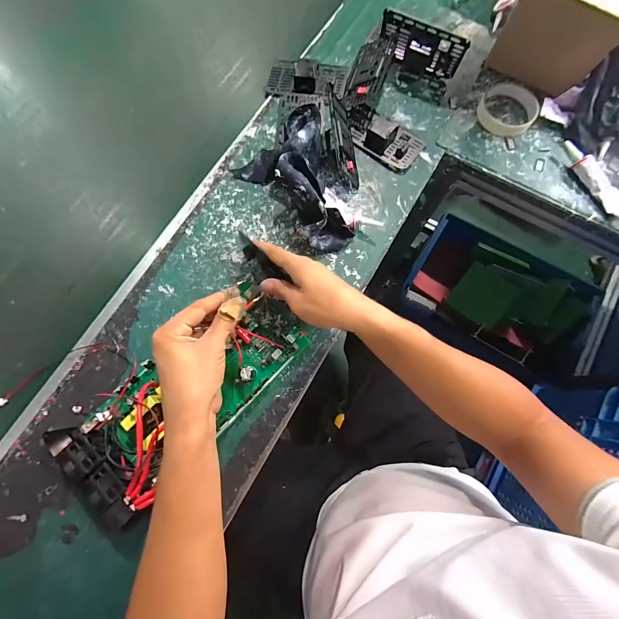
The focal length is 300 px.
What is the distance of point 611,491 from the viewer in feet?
0.734

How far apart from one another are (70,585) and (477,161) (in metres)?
0.761

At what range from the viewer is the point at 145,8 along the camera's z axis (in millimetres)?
651

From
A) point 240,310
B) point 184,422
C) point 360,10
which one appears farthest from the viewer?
point 360,10

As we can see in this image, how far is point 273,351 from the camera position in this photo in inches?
15.19

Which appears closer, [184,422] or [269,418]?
[184,422]

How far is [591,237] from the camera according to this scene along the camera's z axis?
0.451 metres

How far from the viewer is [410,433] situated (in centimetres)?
51.6

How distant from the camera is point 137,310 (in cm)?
40.1

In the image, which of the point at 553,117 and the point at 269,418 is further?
the point at 553,117

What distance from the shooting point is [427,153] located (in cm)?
46.0

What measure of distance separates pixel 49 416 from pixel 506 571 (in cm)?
49.9

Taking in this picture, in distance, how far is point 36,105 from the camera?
1.979 ft

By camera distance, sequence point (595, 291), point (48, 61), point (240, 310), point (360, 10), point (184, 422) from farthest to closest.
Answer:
point (595, 291), point (48, 61), point (360, 10), point (240, 310), point (184, 422)

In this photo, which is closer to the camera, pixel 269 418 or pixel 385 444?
pixel 269 418

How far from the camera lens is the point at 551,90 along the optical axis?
47.4 cm

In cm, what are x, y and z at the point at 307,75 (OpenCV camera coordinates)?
(-0.3, -36.5, 46.4)

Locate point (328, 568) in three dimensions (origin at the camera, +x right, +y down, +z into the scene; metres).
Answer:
(0.023, 0.312, 0.359)

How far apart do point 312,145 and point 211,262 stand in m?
0.216

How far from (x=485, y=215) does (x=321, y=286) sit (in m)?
1.188

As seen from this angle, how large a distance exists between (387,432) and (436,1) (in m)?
0.765

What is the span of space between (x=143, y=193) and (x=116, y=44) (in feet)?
1.011

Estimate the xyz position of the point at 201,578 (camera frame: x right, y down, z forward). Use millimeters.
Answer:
(-93, 231, 256)
